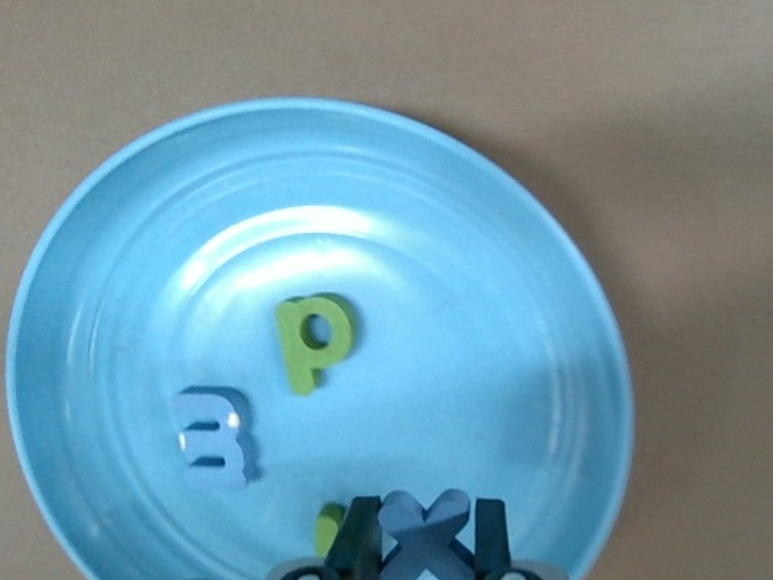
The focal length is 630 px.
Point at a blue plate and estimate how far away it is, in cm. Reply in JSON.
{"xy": [482, 383], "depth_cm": 21.2}
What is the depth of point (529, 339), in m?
0.205
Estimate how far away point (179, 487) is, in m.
0.228
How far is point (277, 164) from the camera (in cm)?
19.4
